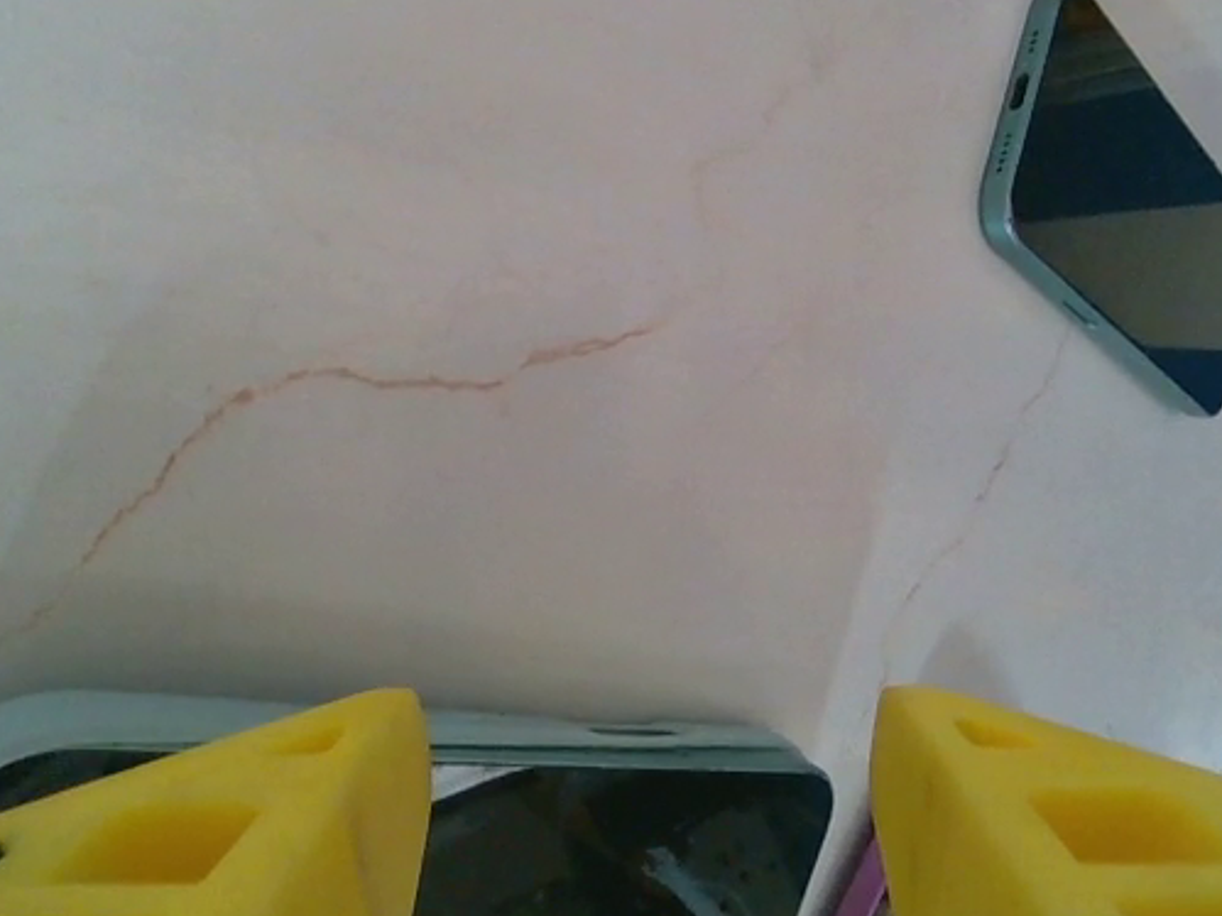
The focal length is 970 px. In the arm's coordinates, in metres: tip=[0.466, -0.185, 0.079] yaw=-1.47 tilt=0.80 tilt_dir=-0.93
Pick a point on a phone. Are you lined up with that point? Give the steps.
Phone: at (1108, 206)
Going straight down, the gripper lands at: (378, 605)
Offset right in the image ~ 0.201 m
Offset up in the image ~ 0.067 m
Image right, in the arm's axes = (cos(yaw), sin(yaw)) = (cos(-1.47), sin(-1.47)) = (0.101, -0.995)
Image up, in the arm's axes = (-sin(yaw), cos(yaw)) = (0.995, 0.101)
Move = offset right * image right + offset up * image up = 0.201 * (0.101, -0.995) + 0.067 * (0.995, 0.101) = (0.087, -0.193) m
Target = tip + move = (0.466, -0.185) + (0.087, -0.193) = (0.553, -0.378) m
Length of the move = sqrt(0.087**2 + (-0.193)**2) = 0.212 m
Lined up (within 0.02 m)? 0.212 >= 0.02, so no
